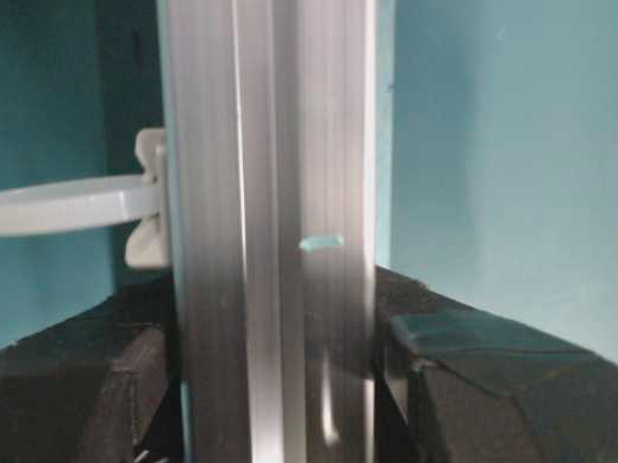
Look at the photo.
### How far does the camera sit from point (263,166)? A rough figure will do.
11 centimeters

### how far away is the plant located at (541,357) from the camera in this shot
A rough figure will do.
not in this picture

### Point to a rail, then give the depth in cm.
(270,173), 11 centimeters

